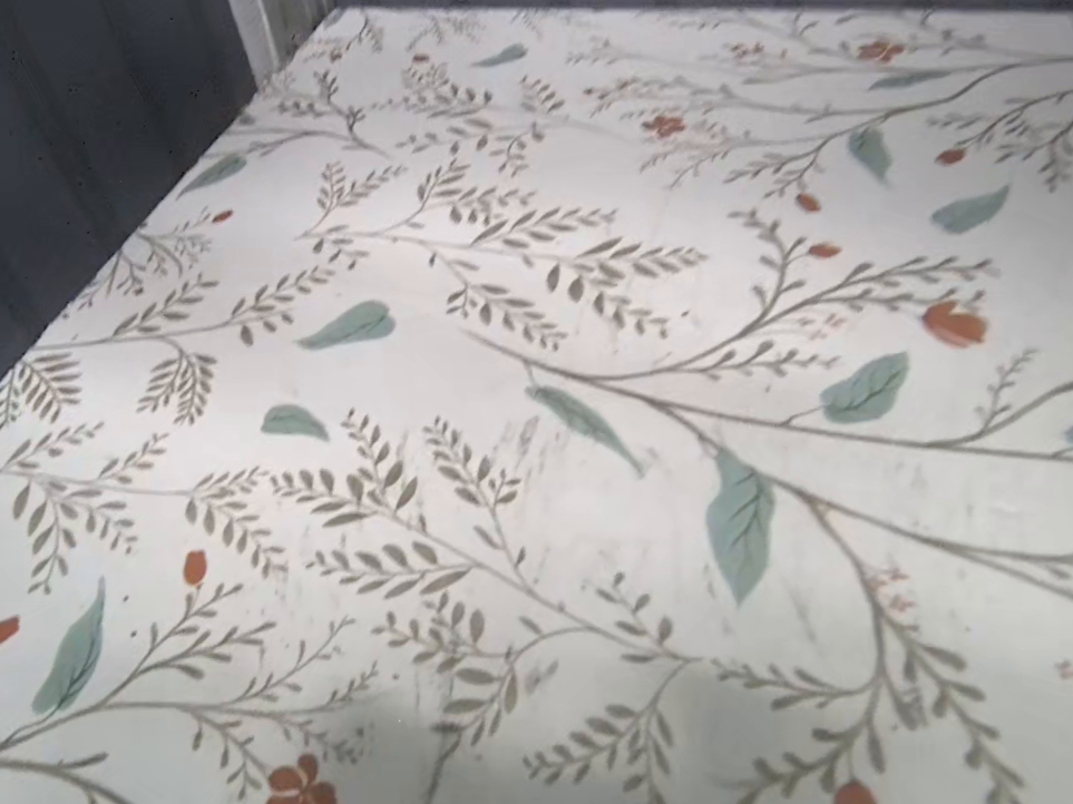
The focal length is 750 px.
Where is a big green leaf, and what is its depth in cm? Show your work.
Pixel: (738, 518)
Opposite edges: (731, 592), (745, 464)
Size in the image = √((745 − 731)² + (592 − 464)²) = 129 px
Real size ≈ 3.2 cm
Depth = focal length × real size ÷ size in the image = 750 × 3.2 ÷ 129 = 18.6 cm
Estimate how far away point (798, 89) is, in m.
0.284
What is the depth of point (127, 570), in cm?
19.5
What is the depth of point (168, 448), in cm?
21.9
